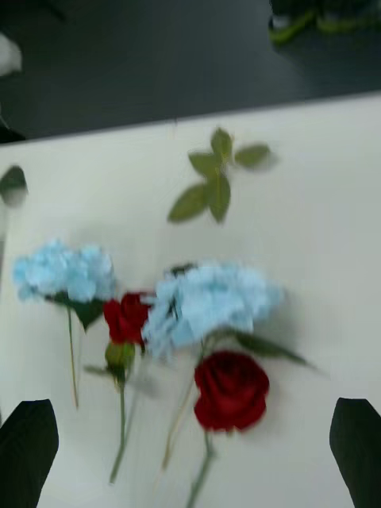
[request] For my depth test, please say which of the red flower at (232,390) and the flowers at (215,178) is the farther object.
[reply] the flowers
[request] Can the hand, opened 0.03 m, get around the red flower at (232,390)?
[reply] no
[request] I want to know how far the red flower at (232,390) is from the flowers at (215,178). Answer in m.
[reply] 0.25 m
